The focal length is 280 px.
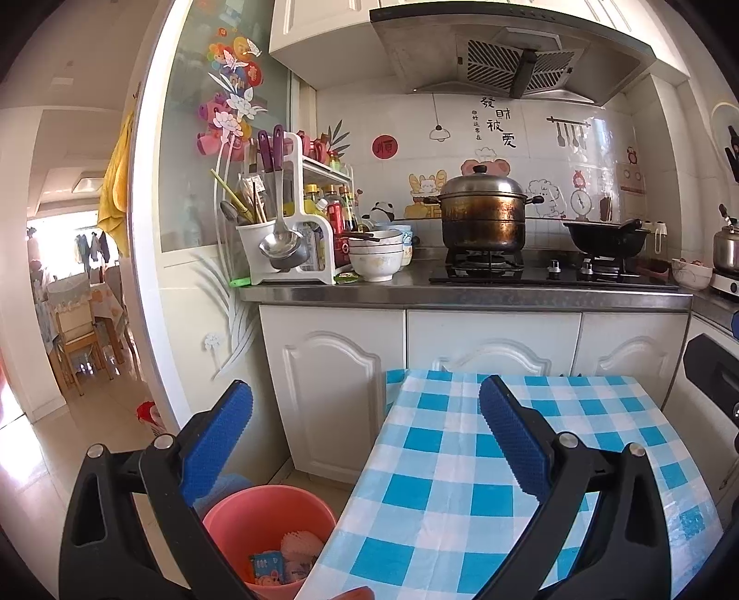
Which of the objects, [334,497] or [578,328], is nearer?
[578,328]

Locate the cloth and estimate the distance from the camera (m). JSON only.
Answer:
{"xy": [462, 462], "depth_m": 0.346}

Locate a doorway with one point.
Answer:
(69,323)

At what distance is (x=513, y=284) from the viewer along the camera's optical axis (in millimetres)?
530

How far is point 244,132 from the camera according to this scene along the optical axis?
709 mm

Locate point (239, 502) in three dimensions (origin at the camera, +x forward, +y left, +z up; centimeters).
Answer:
(36.0, 21.7, -34.8)

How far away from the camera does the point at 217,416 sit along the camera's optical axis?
0.083 meters

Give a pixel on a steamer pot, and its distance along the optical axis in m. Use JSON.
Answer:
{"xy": [481, 217], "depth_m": 0.660}

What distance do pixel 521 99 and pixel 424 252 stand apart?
2.598 ft

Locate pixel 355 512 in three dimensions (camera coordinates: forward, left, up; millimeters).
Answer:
(276, 12, -259)

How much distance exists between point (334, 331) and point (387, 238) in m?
0.257

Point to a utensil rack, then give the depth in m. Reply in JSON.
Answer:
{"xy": [254, 260], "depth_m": 0.647}

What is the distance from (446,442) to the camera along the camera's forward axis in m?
0.393

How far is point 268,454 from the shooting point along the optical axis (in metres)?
0.876

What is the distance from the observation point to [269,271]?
0.656 metres

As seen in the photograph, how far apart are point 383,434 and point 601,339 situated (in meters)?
0.538

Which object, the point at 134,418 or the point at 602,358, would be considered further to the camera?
the point at 134,418

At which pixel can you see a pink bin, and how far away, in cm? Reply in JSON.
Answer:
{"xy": [231, 513], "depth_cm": 34.1}

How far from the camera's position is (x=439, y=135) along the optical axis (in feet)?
3.111

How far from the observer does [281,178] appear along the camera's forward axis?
0.587 m

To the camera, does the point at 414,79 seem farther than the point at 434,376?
Yes

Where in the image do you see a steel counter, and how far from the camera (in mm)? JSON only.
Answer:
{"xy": [462, 291], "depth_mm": 544}

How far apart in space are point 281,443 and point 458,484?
0.841 meters
